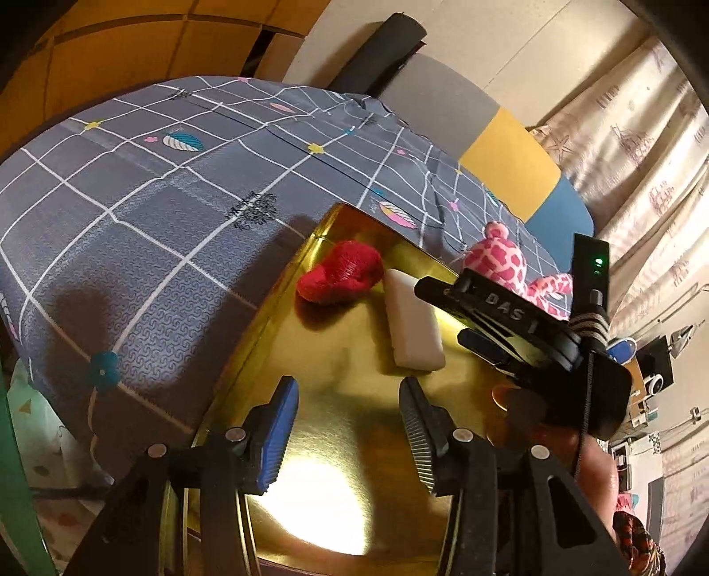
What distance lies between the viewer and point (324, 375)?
0.197 metres

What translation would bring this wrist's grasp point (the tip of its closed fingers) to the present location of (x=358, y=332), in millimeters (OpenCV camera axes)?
(9, -15, 105)

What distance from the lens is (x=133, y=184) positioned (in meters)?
0.186

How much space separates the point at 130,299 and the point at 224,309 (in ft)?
0.237

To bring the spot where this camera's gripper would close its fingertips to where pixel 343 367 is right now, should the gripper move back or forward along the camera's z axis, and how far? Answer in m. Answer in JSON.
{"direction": "forward", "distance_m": 0.078}

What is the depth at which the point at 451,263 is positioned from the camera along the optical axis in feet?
1.159

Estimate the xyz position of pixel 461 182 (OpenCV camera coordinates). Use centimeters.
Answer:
(31.9, -36.0, 66.6)

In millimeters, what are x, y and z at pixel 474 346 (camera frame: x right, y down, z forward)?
(120, 35, 238)

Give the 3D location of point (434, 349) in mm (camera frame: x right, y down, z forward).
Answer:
(79, 36, 238)

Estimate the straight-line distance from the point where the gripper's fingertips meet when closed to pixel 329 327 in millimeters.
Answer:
95

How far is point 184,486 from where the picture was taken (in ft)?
0.199

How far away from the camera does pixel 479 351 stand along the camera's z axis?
232 mm

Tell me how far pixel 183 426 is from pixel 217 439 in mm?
83

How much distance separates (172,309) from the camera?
0.159 m

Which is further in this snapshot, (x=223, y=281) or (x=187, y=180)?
(x=187, y=180)

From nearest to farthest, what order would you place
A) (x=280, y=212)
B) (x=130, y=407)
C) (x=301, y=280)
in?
(x=130, y=407), (x=301, y=280), (x=280, y=212)

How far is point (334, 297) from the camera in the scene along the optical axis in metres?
0.219

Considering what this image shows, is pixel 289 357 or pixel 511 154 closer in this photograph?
pixel 289 357

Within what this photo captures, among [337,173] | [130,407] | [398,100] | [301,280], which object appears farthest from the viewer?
[398,100]

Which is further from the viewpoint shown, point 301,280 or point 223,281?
point 301,280

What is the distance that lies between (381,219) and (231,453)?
34.3 centimetres

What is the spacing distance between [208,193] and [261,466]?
25.7 cm

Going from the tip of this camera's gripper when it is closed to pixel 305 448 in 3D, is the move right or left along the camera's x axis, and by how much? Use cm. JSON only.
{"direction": "left", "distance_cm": 2.8}

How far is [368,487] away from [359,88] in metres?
1.145

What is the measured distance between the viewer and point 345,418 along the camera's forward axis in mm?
187

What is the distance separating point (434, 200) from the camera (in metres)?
0.500

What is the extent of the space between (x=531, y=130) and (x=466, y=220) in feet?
2.734
